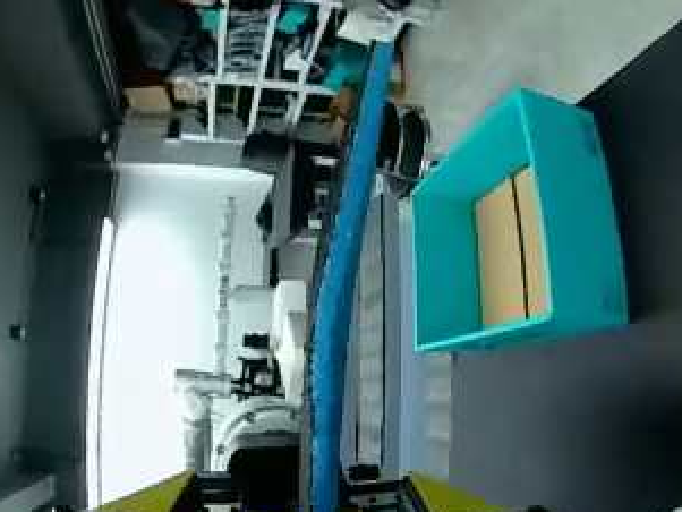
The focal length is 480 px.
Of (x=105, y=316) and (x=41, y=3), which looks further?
(x=105, y=316)

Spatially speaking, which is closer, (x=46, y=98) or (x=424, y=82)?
(x=424, y=82)

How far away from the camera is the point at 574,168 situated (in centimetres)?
54.5

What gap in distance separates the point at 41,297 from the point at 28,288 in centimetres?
18.8

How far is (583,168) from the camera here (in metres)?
0.55

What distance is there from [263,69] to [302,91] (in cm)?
51.4

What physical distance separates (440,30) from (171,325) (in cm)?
375.6

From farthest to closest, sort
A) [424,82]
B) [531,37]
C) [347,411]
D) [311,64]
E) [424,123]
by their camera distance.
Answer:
[311,64] → [424,82] → [531,37] → [424,123] → [347,411]

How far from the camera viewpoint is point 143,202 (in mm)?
4955

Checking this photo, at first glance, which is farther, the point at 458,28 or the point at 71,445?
the point at 71,445

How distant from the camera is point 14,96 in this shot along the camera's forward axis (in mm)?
3472

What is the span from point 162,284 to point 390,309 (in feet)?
12.95

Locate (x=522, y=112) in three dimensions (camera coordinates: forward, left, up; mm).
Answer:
(548, -227, 182)

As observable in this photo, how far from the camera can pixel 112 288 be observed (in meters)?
4.66

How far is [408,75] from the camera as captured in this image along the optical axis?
341.6cm

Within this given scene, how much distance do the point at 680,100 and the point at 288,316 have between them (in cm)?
202.1

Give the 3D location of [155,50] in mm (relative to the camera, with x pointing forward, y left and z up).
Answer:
(3137, 1343, 1563)

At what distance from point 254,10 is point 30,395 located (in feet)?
13.98

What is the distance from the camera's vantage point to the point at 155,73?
4302 mm

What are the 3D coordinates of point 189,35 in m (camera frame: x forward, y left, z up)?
(3.243, 1.117, 1.717)

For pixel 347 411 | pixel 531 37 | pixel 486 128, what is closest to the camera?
pixel 486 128

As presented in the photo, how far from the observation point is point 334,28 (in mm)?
3539

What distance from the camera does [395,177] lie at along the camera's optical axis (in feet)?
5.65
